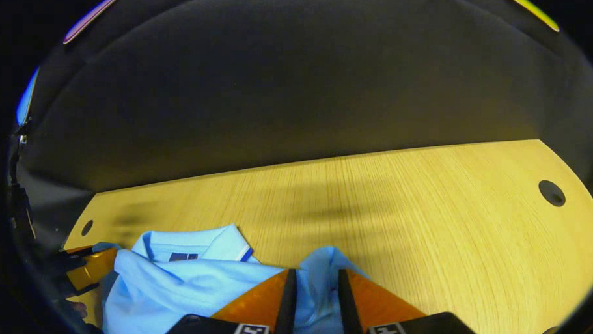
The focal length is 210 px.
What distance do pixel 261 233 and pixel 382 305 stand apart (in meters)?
0.144

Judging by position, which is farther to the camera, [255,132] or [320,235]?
[255,132]

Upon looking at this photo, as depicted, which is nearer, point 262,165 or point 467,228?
point 467,228

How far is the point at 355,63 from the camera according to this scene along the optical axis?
17.0 centimetres

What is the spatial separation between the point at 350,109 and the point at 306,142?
7.2cm

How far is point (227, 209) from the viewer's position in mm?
239

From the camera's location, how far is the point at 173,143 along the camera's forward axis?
0.822 feet

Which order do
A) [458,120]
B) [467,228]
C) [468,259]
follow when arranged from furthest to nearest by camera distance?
[458,120] > [467,228] > [468,259]

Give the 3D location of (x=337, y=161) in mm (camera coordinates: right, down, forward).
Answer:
(54, -8, 270)

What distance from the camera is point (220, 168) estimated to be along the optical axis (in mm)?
298

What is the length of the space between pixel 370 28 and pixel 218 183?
11.23 inches

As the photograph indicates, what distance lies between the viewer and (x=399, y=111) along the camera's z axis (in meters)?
0.212

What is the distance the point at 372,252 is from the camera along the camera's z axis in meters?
0.151

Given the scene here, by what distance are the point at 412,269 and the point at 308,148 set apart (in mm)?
198

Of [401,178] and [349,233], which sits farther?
[401,178]

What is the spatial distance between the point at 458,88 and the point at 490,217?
0.553 feet

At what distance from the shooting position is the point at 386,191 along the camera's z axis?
208mm

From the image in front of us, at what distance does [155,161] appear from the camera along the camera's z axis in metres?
0.276

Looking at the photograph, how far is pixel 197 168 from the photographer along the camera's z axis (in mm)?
295

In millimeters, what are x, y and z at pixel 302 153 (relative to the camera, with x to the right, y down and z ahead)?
(8, -20, 274)

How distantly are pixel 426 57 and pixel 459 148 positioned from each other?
16.6 centimetres

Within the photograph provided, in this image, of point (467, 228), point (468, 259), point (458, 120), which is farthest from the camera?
point (458, 120)

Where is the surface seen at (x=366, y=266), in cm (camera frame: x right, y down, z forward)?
(5.5, 8.9, 14.1)
